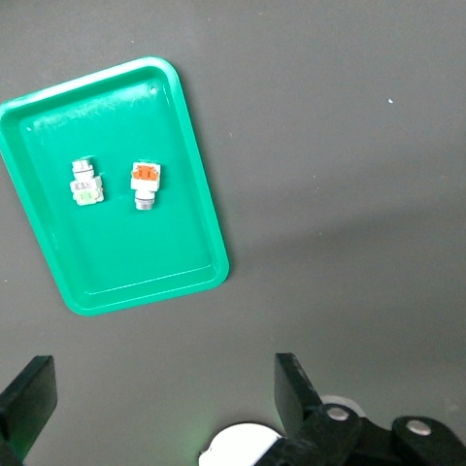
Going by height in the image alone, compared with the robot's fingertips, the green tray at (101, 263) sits higher.
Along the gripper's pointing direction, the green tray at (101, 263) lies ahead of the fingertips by 42.7 centimetres.
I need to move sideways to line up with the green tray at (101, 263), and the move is 13.0 centimetres to the left.
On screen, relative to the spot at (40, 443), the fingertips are higher.
